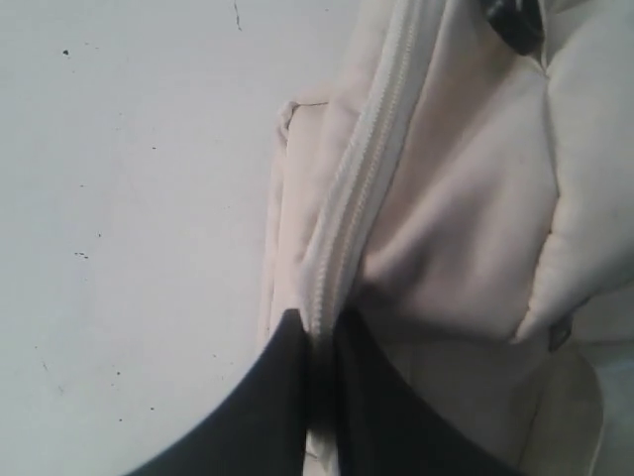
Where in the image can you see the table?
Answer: (130, 198)
